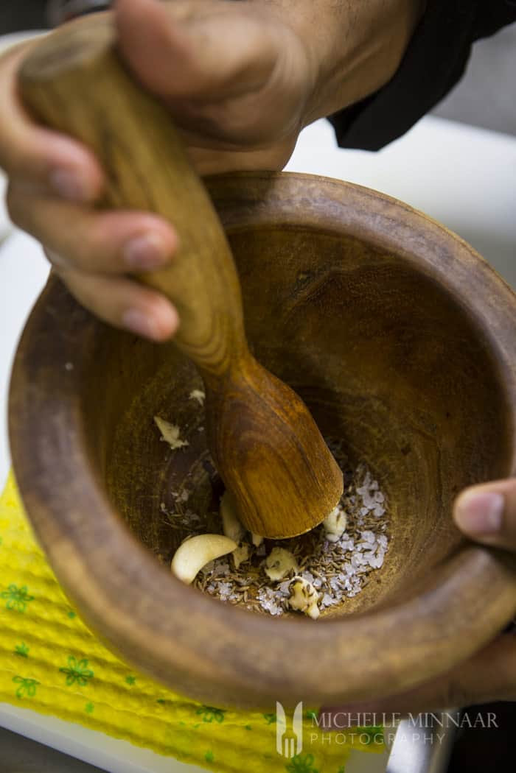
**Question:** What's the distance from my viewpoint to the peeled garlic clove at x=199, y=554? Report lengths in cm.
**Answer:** approximately 40.3 centimetres

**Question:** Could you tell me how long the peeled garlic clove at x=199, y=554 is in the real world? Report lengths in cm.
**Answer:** approximately 2.5 centimetres

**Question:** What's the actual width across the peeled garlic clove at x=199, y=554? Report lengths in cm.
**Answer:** approximately 1.1 centimetres

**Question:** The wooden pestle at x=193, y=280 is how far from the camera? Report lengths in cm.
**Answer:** approximately 33.6 centimetres

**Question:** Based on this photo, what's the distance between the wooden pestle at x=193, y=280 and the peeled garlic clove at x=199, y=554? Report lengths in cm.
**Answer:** approximately 11.7 centimetres

